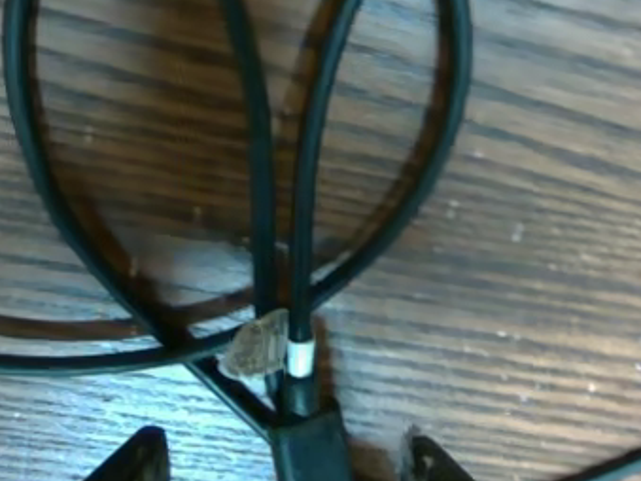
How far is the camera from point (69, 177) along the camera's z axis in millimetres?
94

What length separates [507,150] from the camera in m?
0.101

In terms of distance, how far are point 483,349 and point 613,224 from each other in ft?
0.103

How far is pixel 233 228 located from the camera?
10.1 centimetres

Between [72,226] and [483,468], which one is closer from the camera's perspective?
[72,226]

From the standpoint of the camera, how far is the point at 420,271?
0.352 feet

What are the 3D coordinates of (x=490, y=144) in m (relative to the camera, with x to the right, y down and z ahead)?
(0.027, -0.015, 0.100)

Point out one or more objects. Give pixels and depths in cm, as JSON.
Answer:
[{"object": "plug", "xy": [311, 468], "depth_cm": 11.1}]

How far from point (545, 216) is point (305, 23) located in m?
0.051

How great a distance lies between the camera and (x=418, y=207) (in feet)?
0.335

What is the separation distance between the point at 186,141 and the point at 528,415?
0.275 feet

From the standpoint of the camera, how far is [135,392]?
111 millimetres

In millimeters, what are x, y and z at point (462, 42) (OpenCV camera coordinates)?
(21, -29, 92)

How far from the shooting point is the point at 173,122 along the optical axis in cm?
9.3

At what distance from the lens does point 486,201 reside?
103 millimetres

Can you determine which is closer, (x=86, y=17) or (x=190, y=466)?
(x=86, y=17)
